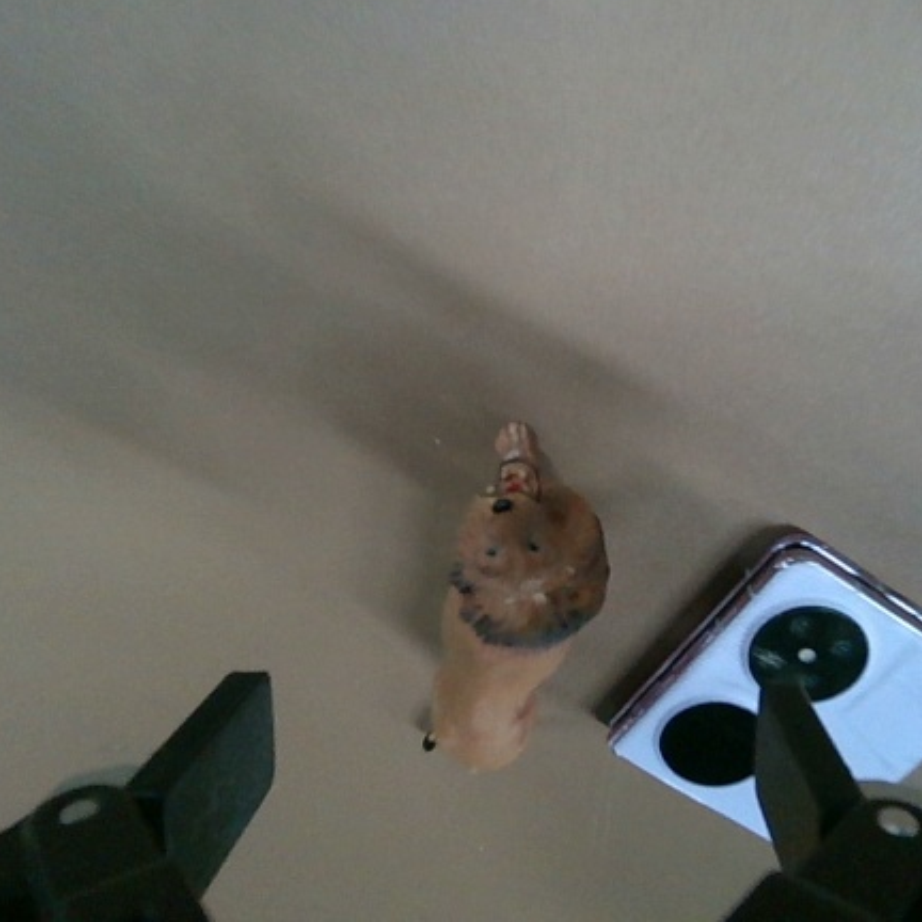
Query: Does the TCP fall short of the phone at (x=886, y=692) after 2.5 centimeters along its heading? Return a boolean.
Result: true
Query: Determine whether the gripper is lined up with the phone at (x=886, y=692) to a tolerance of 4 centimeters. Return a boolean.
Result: false
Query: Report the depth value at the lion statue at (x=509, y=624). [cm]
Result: 16 centimeters
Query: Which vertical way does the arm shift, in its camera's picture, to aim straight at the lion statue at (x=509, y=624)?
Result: up
